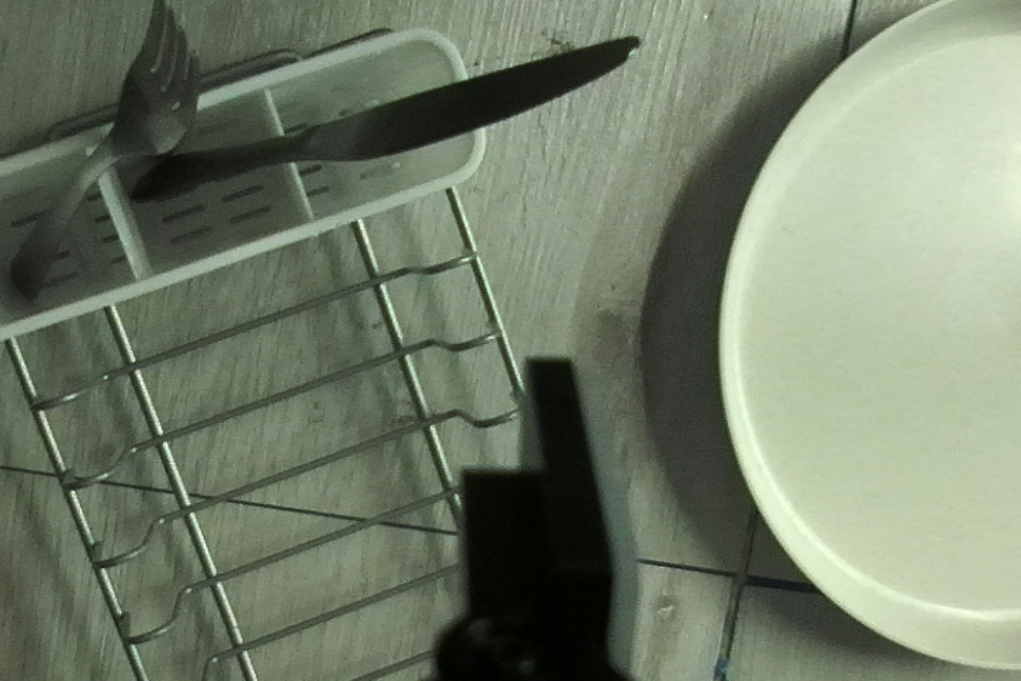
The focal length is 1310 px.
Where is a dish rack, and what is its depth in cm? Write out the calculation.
Position in the image: (228, 419)
Endpoints: (72, 522), (496, 309)
Apparent size = sqrt((496 - 72)**2 + (522 - 309)**2) = 474 px
Actual size ~ 16.9 cm
Depth = focal length * actual size / apparent size = 1310 * 16.9 / 474 = 46.7 cm
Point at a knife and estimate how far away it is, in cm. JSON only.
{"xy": [479, 101], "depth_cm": 26.6}
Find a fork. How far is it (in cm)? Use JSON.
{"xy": [155, 114], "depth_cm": 32.2}
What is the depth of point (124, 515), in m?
0.462
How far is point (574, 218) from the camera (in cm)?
47.2
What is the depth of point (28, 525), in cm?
45.9
